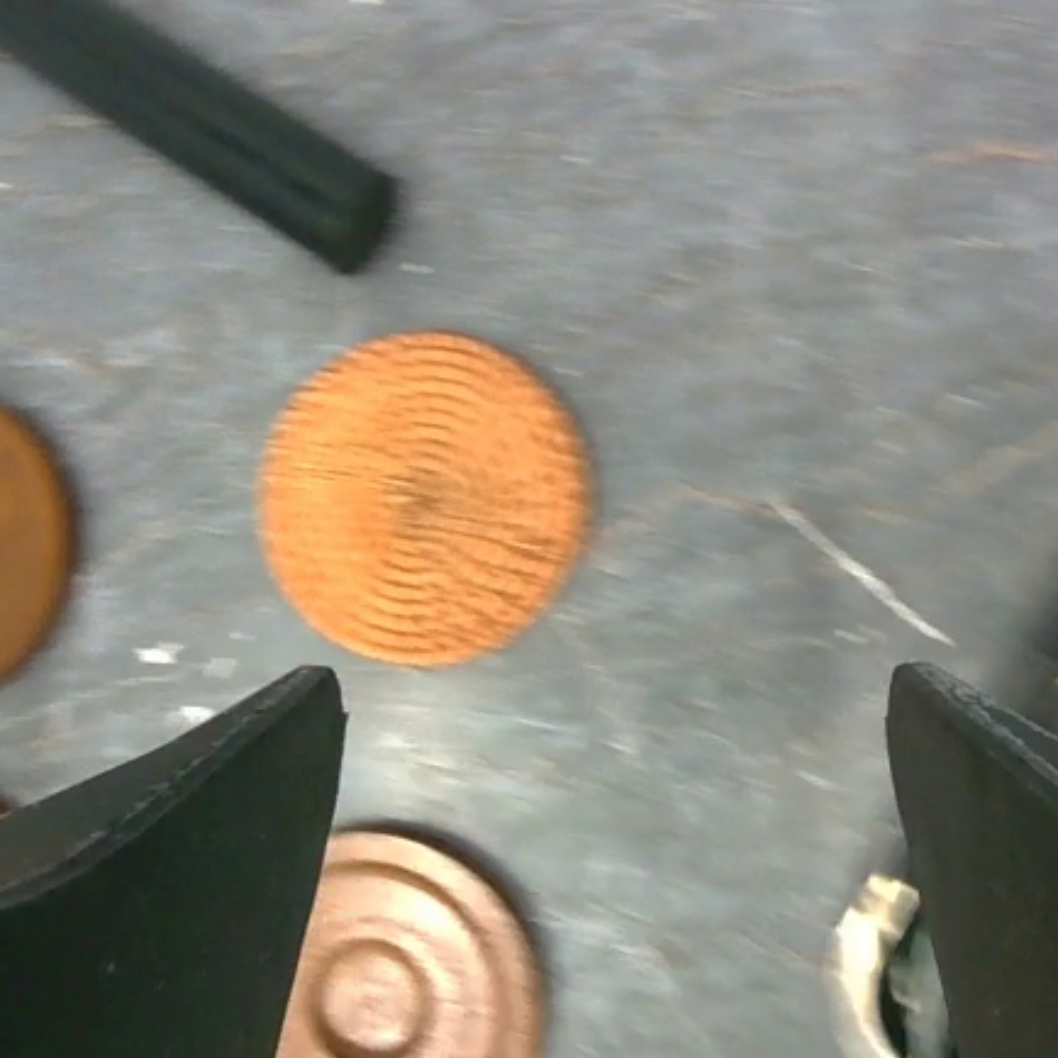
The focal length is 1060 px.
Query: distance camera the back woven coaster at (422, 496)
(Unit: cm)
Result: Roughly 33.8 centimeters.
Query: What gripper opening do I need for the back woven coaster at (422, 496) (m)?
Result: Roughly 0.111 meters.
